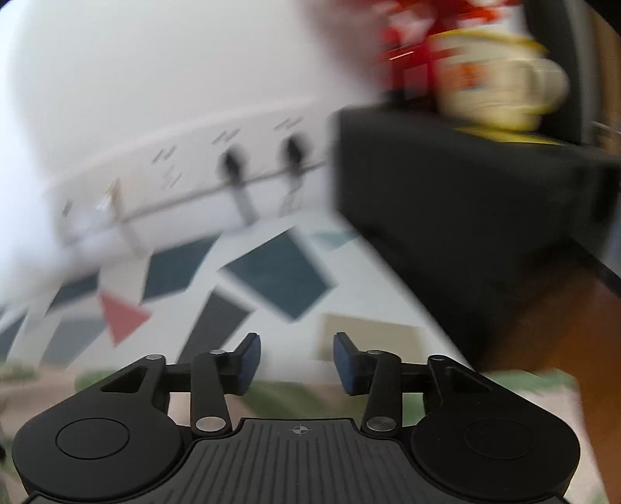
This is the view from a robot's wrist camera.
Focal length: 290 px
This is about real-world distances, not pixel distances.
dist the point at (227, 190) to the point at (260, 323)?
About 23.6 cm
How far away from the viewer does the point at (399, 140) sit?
About 23.1 cm
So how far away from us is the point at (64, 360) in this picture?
About 20.7 cm
